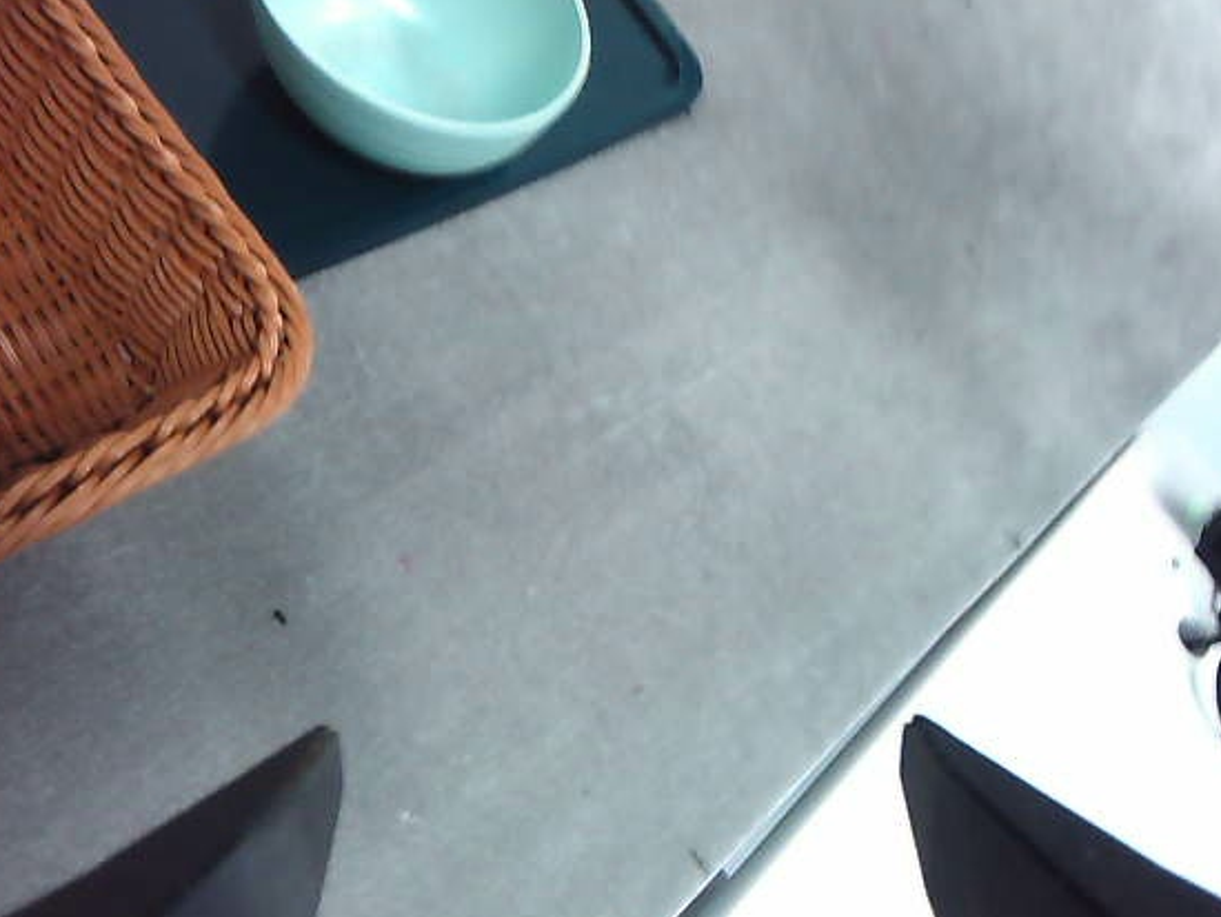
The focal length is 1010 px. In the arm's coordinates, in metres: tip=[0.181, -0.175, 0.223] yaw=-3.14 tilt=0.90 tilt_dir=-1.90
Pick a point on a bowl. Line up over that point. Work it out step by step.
Bowl: pixel (434, 74)
Where the gripper would land: (364, 909)
Gap right in the picture: about -0.013 m (measured parallel to the ground, though from here the point appears right of the landing spot)
Gap up in the picture: about 0.311 m
Picture right, in the arm's axes = (cos(yaw), sin(yaw)) = (cos(-3.14), sin(-3.14)) = (-1.000, -0.002)
Picture up, in the arm's axes = (-sin(yaw), cos(yaw)) = (0.002, -1.000)
Move = gap right * picture right + gap up * picture up = -0.013 * (-1.000, -0.002) + 0.311 * (0.002, -1.000) = (0.014, -0.311) m
Goal = tip + move = (0.181, -0.175) + (0.014, -0.311) = (0.195, -0.486) m
Length of the move = sqrt(0.014^2 + (-0.311)^2) = 0.311 m
Lined up already (within 0.02 m)? 0.311 >= 0.02, so no
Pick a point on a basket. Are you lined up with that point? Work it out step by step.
Basket: pixel (143, 334)
Where the gripper would land: (364, 909)
Gap right in the picture: about -0.089 m
Gap up in the picture: about 0.155 m
Picture right, in the arm's axes = (cos(yaw), sin(yaw)) = (cos(-3.14), sin(-3.14)) = (-1.000, -0.002)
Picture up, in the arm's axes = (-sin(yaw), cos(yaw)) = (0.002, -1.000)
Move = gap right * picture right + gap up * picture up = -0.089 * (-1.000, -0.002) + 0.155 * (0.002, -1.000) = (0.089, -0.155) m
Goal = tip + move = (0.181, -0.175) + (0.089, -0.155) = (0.270, -0.330) m
Length of the move = sqrt(0.089^2 + (-0.155)^2) = 0.179 m
Lined up (within 0.02 m)? 0.179 >= 0.02, so no
